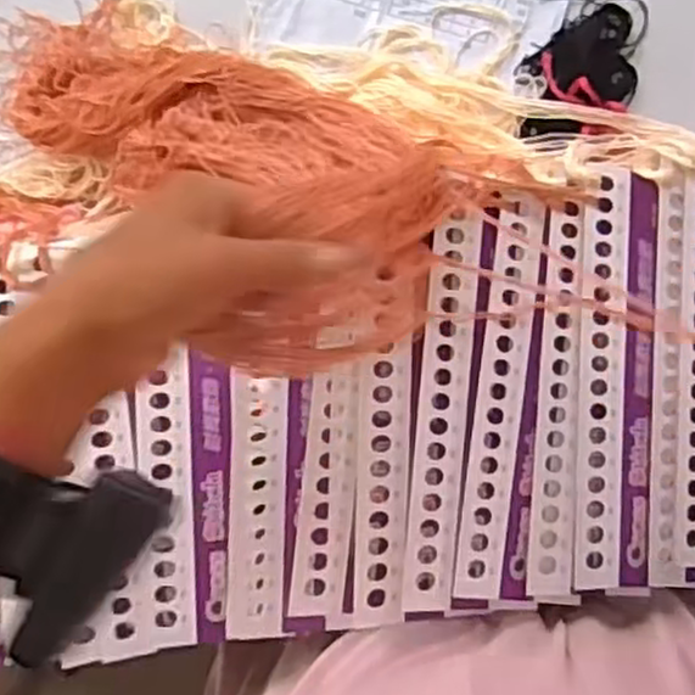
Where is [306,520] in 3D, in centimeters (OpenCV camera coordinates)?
(-2.0, 9.2, 48.7)

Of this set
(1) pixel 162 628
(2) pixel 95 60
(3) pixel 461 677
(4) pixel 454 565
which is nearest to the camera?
(3) pixel 461 677

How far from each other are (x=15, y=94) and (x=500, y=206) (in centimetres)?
36.5

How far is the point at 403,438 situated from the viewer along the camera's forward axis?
48.7 cm

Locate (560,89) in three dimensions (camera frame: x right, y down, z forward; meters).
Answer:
(0.138, -0.166, 0.530)

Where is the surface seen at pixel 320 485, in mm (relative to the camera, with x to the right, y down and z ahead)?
(-13, 75, 494)

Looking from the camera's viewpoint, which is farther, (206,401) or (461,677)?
(206,401)

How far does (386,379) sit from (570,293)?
0.118m

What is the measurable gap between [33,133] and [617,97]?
15.72 inches

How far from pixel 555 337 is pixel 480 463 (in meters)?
0.083

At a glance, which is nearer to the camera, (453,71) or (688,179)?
(688,179)

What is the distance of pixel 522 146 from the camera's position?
54.6 cm

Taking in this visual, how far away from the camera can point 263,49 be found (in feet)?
1.938

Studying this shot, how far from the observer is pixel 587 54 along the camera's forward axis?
1.716 ft

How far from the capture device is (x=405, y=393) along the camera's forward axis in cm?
48.7

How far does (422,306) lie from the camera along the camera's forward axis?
1.567ft

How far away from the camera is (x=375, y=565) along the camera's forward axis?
488 millimetres

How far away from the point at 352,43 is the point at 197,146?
0.130 m

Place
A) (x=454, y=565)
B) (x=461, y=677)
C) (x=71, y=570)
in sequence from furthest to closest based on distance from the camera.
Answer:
(x=454, y=565) → (x=461, y=677) → (x=71, y=570)

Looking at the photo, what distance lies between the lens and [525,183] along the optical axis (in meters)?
0.489

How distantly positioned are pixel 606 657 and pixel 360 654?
0.129 meters

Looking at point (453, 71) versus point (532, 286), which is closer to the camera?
point (532, 286)

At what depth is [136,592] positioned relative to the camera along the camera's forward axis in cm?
52.7
